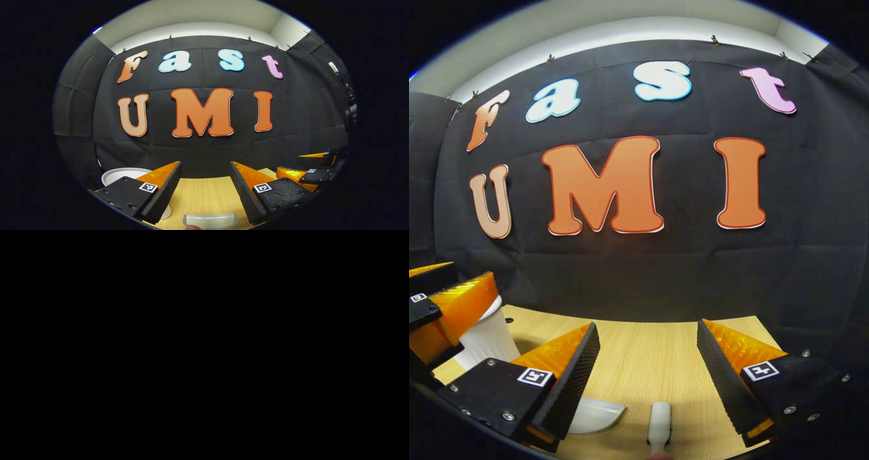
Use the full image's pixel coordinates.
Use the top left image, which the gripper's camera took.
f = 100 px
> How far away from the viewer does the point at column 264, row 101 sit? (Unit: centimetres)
38.5 cm
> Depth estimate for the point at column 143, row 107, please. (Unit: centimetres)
37.5 cm
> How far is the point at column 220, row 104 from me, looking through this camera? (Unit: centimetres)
38.4 cm
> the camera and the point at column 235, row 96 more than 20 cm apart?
Yes
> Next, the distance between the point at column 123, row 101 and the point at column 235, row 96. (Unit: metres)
0.527 m
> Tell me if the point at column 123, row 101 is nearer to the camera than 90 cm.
Yes
